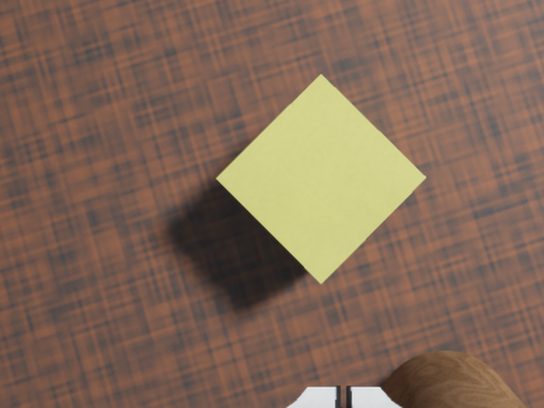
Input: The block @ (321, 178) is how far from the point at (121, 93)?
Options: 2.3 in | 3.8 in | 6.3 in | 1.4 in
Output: 3.8 in
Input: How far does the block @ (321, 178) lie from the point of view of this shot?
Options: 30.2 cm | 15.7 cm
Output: 15.7 cm
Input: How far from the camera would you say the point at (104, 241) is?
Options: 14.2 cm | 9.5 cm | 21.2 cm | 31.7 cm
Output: 21.2 cm
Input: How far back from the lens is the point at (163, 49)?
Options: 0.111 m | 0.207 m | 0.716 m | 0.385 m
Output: 0.207 m
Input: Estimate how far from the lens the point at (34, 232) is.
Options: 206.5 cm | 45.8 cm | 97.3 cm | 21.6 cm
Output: 21.6 cm
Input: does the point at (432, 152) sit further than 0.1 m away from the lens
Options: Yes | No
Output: Yes
